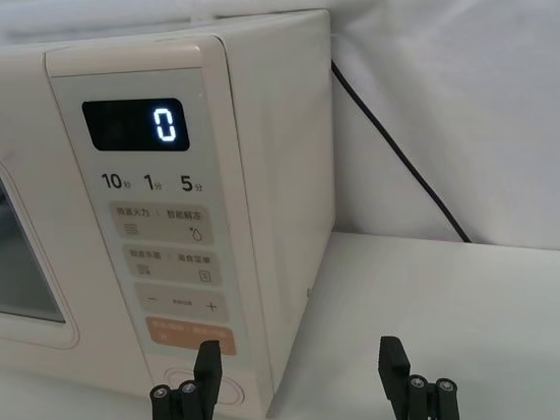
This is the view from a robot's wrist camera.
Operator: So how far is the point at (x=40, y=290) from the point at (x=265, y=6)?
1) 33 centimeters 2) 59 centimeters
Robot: 1
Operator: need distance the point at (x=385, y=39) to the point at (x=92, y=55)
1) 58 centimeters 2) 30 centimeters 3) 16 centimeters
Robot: 2
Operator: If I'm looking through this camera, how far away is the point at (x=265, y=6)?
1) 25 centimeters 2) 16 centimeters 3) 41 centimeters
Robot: 3
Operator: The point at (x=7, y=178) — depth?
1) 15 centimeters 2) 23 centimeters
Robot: 2
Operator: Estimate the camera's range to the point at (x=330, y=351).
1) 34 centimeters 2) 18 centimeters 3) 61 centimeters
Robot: 1
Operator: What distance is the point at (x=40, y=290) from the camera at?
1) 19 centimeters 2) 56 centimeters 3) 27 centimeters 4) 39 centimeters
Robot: 3
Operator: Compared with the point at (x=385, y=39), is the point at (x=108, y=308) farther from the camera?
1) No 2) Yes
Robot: 1
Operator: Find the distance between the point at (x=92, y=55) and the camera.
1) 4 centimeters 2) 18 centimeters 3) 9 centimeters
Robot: 2
